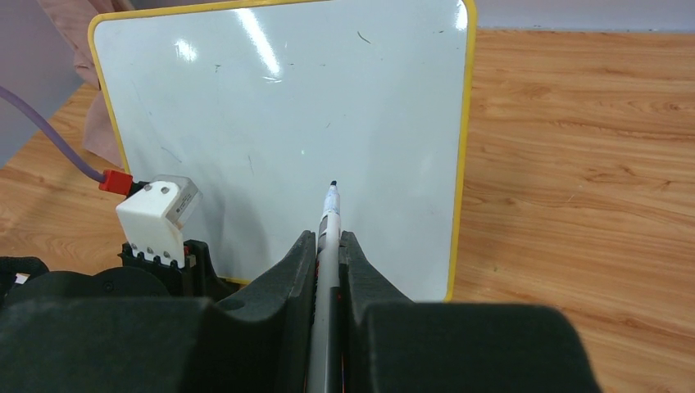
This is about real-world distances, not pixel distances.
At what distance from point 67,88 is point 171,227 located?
0.686m

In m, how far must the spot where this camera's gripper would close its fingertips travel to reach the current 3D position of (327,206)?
0.025

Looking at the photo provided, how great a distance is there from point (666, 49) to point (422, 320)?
2.231ft

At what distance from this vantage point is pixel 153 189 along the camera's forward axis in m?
0.287

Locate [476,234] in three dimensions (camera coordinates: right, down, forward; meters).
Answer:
(0.151, 0.046, 0.401)

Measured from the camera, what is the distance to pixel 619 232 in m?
0.372

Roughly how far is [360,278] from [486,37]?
0.607 m

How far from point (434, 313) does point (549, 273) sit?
0.395 m

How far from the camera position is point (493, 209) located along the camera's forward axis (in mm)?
413

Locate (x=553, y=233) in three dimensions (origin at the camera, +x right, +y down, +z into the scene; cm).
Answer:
(23.0, 4.3, 38.4)

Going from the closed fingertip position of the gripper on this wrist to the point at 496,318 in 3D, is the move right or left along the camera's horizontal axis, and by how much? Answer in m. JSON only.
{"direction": "right", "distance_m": 0.020}

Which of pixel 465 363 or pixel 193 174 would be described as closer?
pixel 465 363

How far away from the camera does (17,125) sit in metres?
0.661

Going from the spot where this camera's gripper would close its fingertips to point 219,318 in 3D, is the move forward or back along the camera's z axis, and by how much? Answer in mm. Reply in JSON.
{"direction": "back", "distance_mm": 109}

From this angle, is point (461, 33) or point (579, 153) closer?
point (461, 33)

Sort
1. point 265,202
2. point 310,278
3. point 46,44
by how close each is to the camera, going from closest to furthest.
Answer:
point 310,278 < point 265,202 < point 46,44

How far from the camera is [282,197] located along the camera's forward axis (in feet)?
1.095

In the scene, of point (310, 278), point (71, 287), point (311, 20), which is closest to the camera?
point (310, 278)

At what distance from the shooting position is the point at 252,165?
330mm

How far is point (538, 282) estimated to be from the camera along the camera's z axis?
36.1 cm

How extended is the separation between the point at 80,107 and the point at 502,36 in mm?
792

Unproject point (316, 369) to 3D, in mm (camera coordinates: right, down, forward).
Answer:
(-7, 44, 89)

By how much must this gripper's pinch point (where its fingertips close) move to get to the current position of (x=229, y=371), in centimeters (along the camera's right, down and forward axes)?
(-0.9, 0.4, -10.3)

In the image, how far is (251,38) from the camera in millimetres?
287

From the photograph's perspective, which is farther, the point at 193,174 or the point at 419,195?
the point at 193,174

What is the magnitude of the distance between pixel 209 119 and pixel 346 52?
0.143 meters

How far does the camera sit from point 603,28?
558mm
